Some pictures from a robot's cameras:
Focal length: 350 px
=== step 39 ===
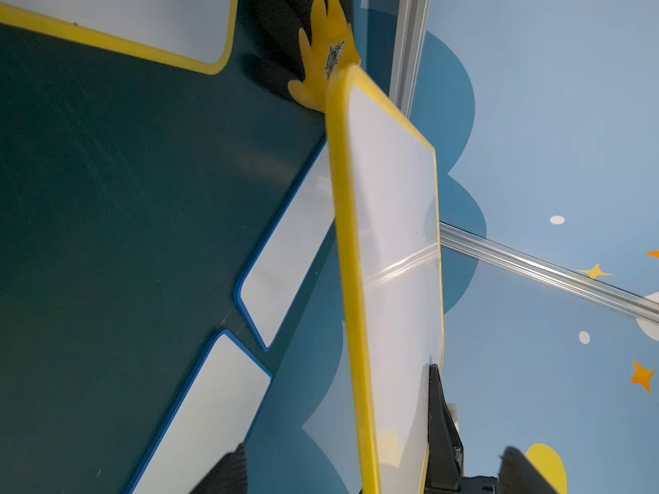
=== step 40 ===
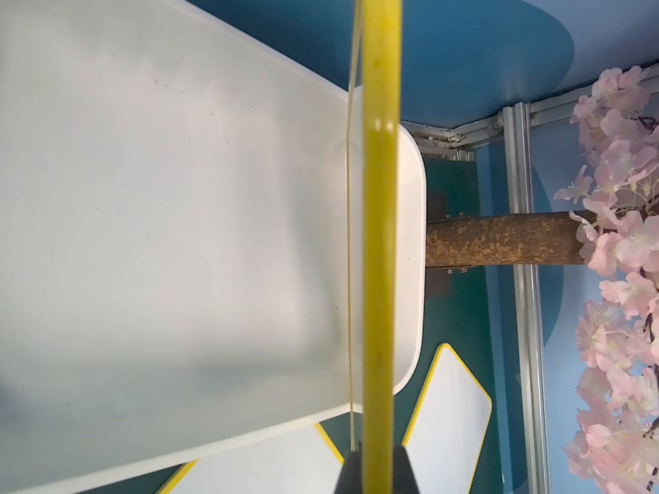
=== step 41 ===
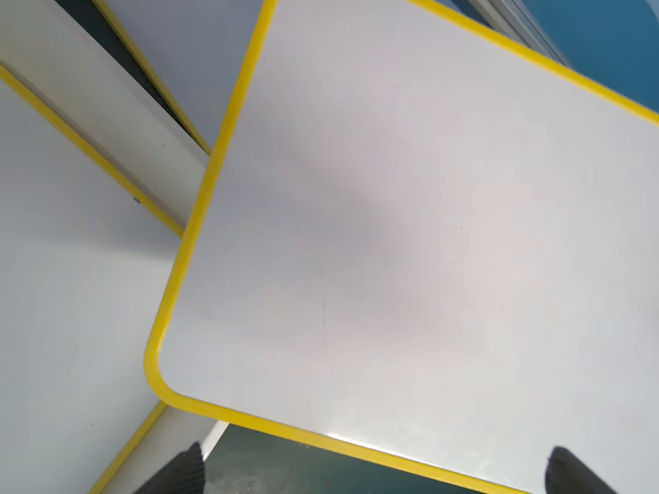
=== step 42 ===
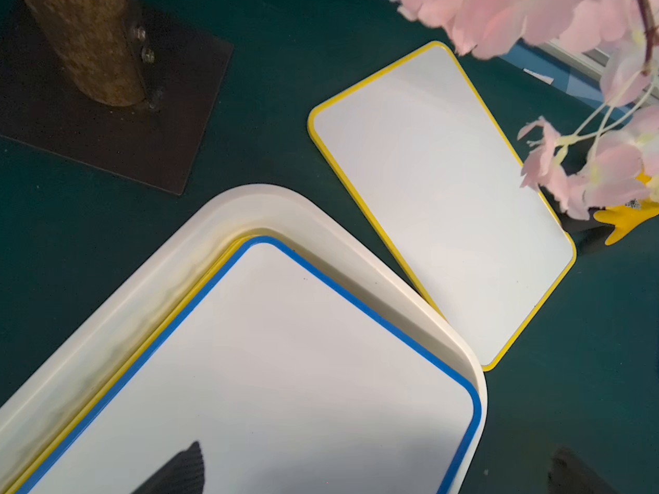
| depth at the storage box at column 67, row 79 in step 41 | 215 millimetres |
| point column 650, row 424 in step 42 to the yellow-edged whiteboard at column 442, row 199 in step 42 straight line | 370 millimetres |
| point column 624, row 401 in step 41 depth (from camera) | 163 millimetres |
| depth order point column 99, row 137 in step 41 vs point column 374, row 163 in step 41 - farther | point column 99, row 137 in step 41 |
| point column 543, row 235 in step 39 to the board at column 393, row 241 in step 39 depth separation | 502 millimetres |
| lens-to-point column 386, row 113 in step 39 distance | 136 millimetres |
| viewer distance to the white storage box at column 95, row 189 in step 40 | 244 millimetres |
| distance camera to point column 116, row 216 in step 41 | 258 millimetres |
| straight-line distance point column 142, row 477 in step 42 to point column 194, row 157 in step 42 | 214 millimetres |
